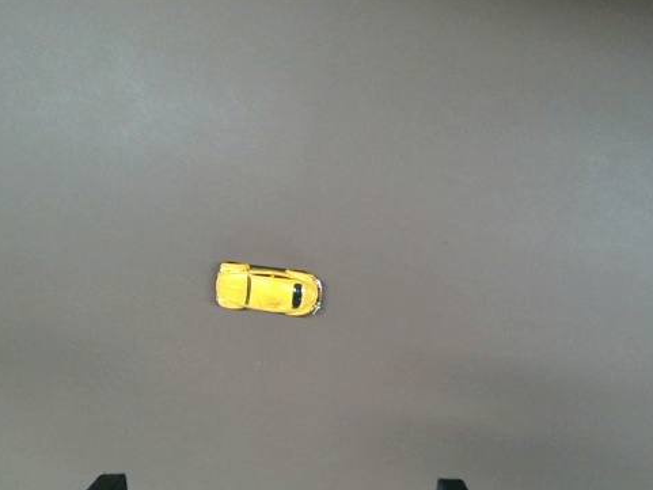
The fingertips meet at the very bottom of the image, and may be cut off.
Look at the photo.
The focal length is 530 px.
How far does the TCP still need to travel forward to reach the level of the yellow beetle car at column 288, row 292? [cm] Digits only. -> 36.7
